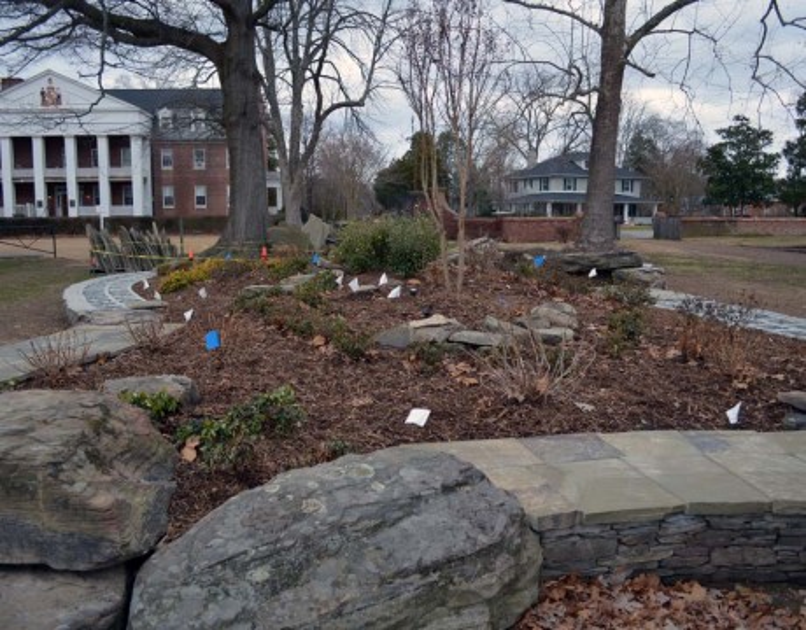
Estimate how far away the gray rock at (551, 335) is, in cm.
580.3
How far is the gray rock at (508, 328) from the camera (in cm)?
588.5
